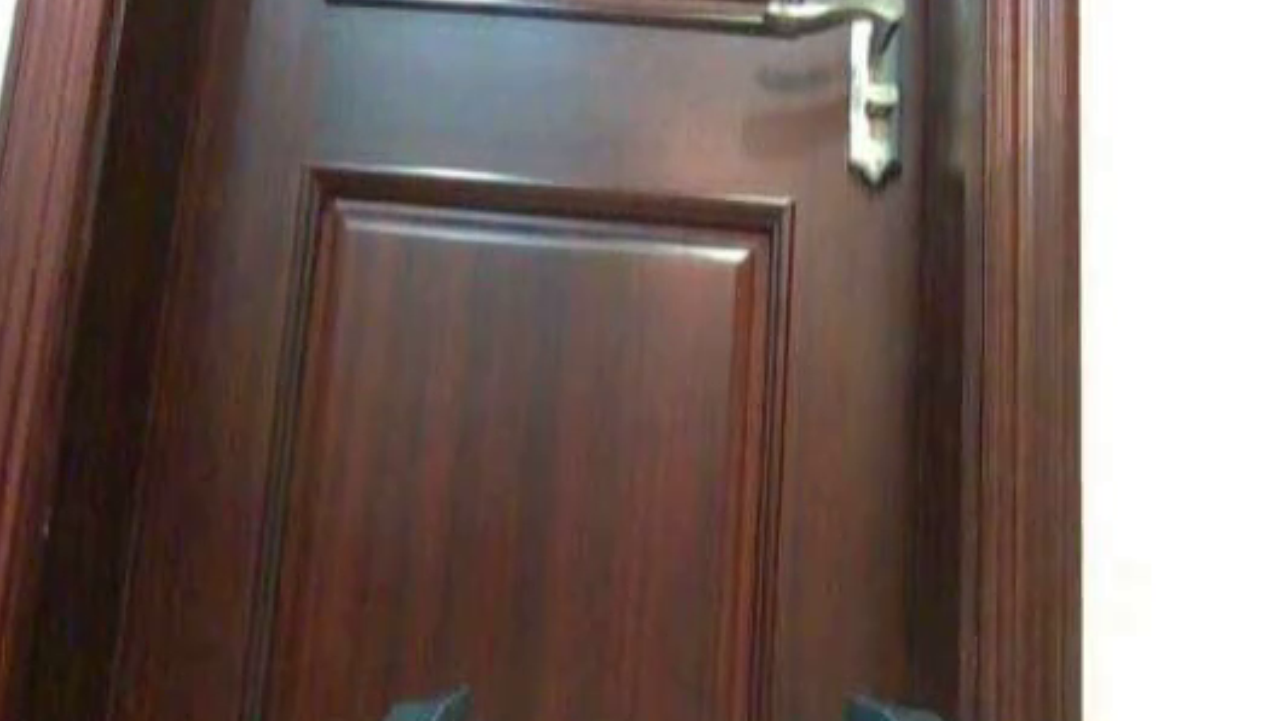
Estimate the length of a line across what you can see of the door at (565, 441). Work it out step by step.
Actual span ≈ 67.5 cm
Edges: (147, 433), (914, 448)
Span in pixels = √((914 - 147)² + (448 - 433)²) = 767 px
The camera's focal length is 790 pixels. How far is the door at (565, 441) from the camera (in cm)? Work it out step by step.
Distance from the camera = focal length · actual span / span in pixels = 790 · 67.5 / 767 = 69.5 cm
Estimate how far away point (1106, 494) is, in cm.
56.9
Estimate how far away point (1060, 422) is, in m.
0.56
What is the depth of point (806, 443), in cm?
68.3
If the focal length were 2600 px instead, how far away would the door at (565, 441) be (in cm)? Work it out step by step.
Distance from the camera = focal length · actual span / span in pixels = 2600 · 67.5 / 767 = 228.8 cm
